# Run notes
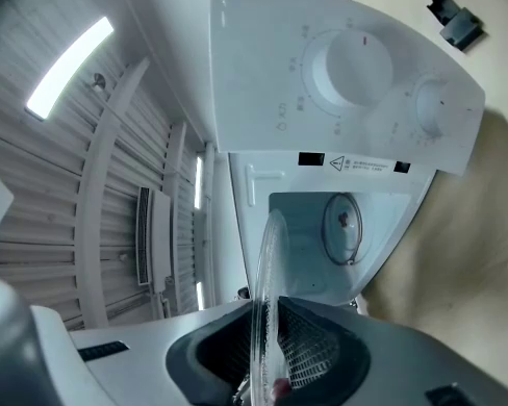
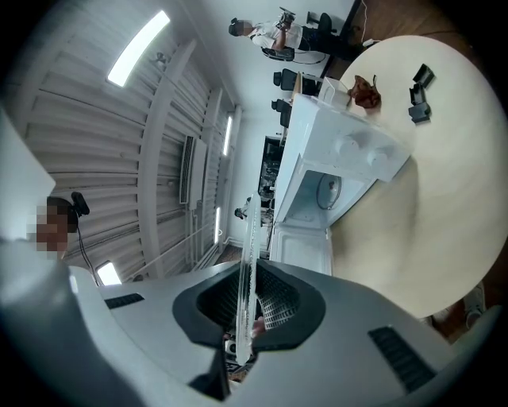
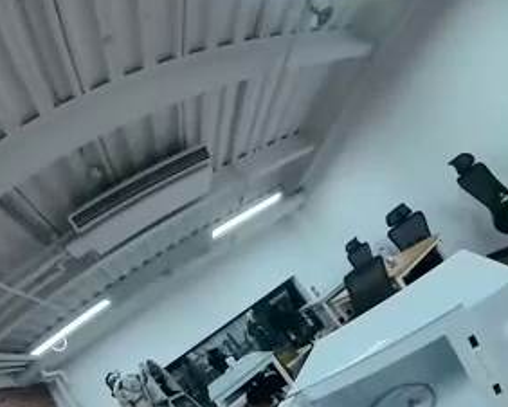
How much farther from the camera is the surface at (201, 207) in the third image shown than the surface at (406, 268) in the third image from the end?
3.3 m

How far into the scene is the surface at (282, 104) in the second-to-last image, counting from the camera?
roughly 2.6 m

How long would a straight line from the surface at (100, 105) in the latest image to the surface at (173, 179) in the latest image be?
roughly 1.0 m

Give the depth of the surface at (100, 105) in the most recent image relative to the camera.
roughly 1.7 m

